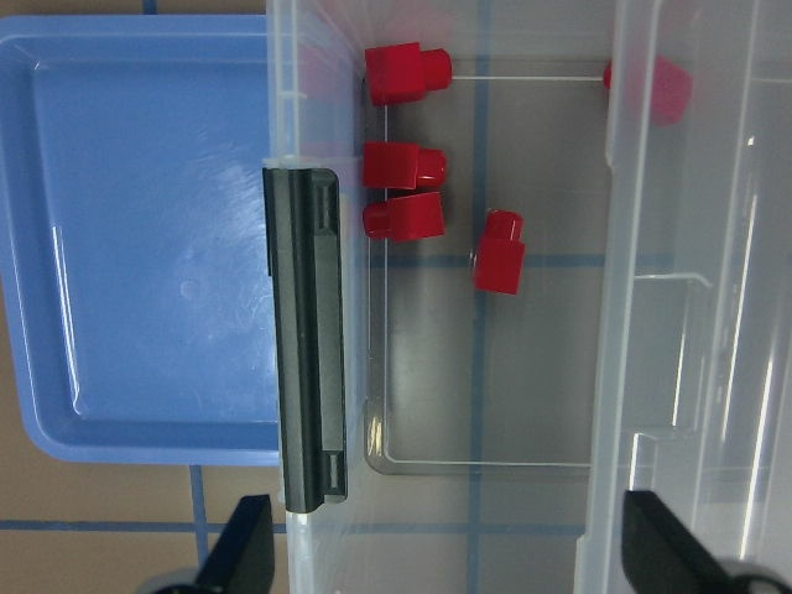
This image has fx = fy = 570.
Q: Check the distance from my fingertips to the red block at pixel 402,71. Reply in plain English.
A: Around 30.3 cm, I'd say.
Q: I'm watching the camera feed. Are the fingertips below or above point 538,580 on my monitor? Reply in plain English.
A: The fingertips appear above point 538,580 in the photo.
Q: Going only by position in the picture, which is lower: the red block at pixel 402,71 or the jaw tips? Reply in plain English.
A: In the picture, the jaw tips appear lower than the red block at pixel 402,71.
